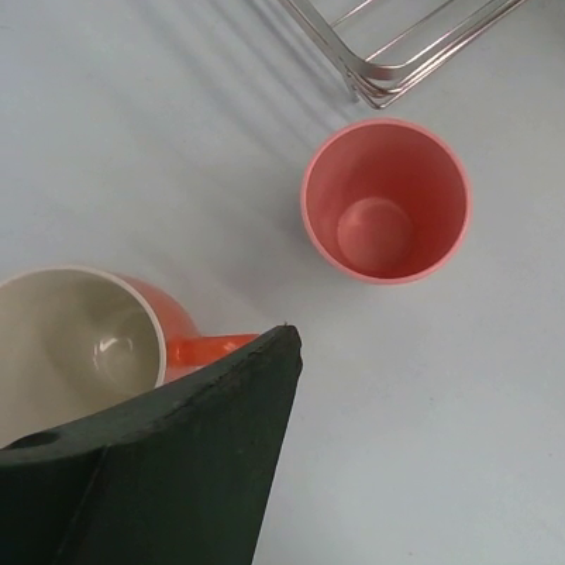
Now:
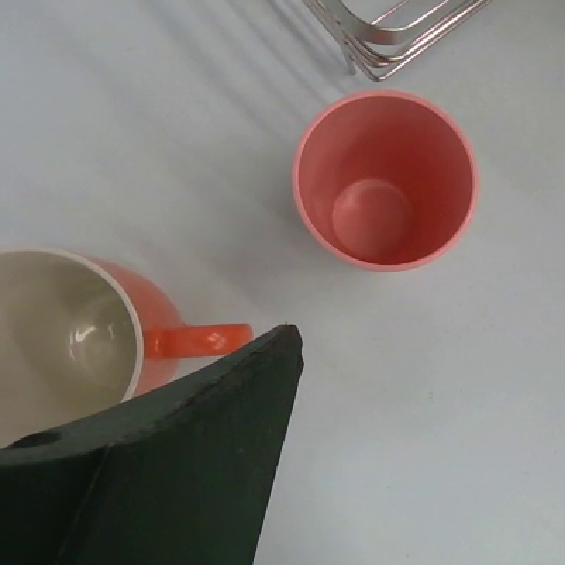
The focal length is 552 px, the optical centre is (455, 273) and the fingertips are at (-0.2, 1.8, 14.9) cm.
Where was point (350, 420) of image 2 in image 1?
[353, 423]
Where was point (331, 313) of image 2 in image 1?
[337, 322]
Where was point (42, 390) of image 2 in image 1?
[71, 398]
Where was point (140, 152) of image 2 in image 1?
[156, 174]
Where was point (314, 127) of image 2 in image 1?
[321, 153]
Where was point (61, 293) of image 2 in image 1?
[86, 307]
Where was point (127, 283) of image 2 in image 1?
[150, 297]
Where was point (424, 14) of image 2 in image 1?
[419, 53]
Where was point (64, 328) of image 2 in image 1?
[88, 340]
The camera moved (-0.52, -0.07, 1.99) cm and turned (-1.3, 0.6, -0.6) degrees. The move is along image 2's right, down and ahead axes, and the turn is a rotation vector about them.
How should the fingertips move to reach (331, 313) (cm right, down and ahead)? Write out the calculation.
Same point in image 1: (337, 322)
Lens distortion: small
Corrected for the turn = (337, 322) rotated by (1.3, -0.6, 0.6) degrees = (331, 308)
Parallax in y = 308 − 313 = -5 px, too small to triangulate
Estimated depth ≈ 32.6 cm
Right of the camera = (x − centre x) × depth / focal length = (331 − 455) × 32.6 / 552 = -7.3 cm
Down from the camera = (y − centre y) × depth / focal length = (313 − 273) × 32.6 / 552 = 2.4 cm
From the fingertips = (right, down, depth) − fingertips = (-7.3, 2.4, 32.6) − (-0.2, 1.8, 14.9) = (-7.1, 0.6, 17.7) cm
Would closing now pinch that exact spot? no
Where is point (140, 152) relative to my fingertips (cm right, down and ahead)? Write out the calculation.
Same point in image 1: (156, 174)
Lens distortion: small
Corrected for the turn = (156, 174) rotated by (1.3, -0.6, 0.6) degrees = (148, 157)
Parallax in x = 148 − 140 = 8 px, too small to triangulate
Estimated depth ≈ 31.0 cm
Right of the camera ≈ -17.9 cm
Down from the camera ≈ -6.9 cm
From the fingertips = (right, down, depth) − fingertips = (-17.9, -6.9, 31.0) − (-0.2, 1.8, 14.9) = (-17.7, -8.7, 16.1) cm
Would closing now pinch that exact spot? no
